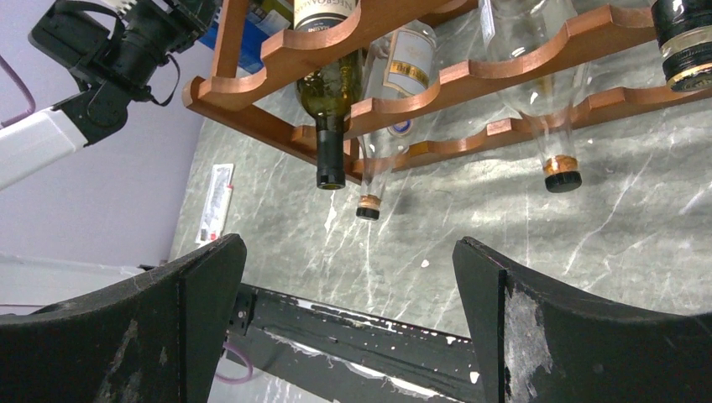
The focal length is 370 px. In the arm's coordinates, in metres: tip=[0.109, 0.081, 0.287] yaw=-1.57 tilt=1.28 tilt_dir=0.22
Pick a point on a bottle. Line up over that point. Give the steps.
Bottle: pixel (330, 88)
Going straight down, the gripper lands at: (529, 293)
Offset right in the image ≈ -0.120 m
Offset up in the image ≈ 0.196 m
Image right, in the arm's axes = (cos(yaw), sin(yaw)) = (cos(-1.57), sin(-1.57)) = (0.001, -1.000)
Image up, in the arm's axes = (-sin(yaw), cos(yaw)) = (1.000, 0.001)
Move = offset right · image right + offset up · image up = -0.120 · (0.001, -1.000) + 0.196 · (1.000, 0.001) = (0.196, 0.120) m
Goal = tip + move = (0.109, 0.081) + (0.196, 0.120) = (0.305, 0.201) m
Length of the move = √(0.196² + 0.120²) = 0.230 m
Lined up already (within 0.02 m)? 0.230 ≥ 0.02, so no
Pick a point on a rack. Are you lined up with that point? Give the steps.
Rack: pixel (609, 29)
Going straight down, the gripper lands at: (529, 293)
Offset right in the image ≈ 0.109 m
Offset up in the image ≈ 0.154 m
Image right, in the arm's axes = (cos(yaw), sin(yaw)) = (cos(-1.57), sin(-1.57)) = (0.001, -1.000)
Image up, in the arm's axes = (-sin(yaw), cos(yaw)) = (1.000, 0.001)
Move = offset right · image right + offset up · image up = 0.109 · (0.001, -1.000) + 0.154 · (1.000, 0.001) = (0.154, -0.109) m
Goal = tip + move = (0.109, 0.081) + (0.154, -0.109) = (0.263, -0.028) m
Length of the move = √(0.154² + (-0.109)²) = 0.189 m
Lined up (within 0.02 m)? 0.189 ≥ 0.02, so no
